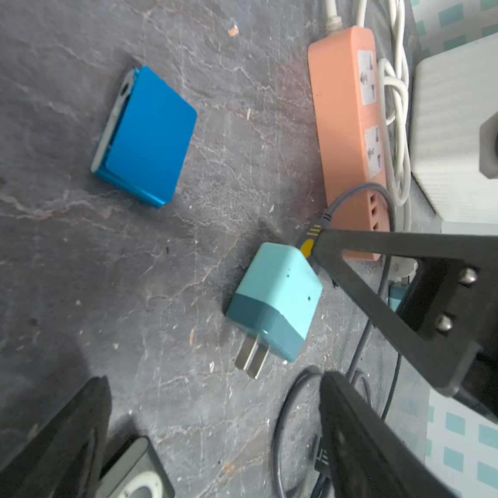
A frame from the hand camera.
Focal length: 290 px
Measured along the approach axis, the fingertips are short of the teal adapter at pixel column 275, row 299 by 4.8 centimeters.
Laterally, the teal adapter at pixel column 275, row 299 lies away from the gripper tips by 3.1 centimeters to the right.
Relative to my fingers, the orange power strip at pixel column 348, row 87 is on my right.
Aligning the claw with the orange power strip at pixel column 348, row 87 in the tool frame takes 9.2 centimeters to the right and 7.9 centimeters up.
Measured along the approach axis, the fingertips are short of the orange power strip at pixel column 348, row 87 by 15.3 centimeters.
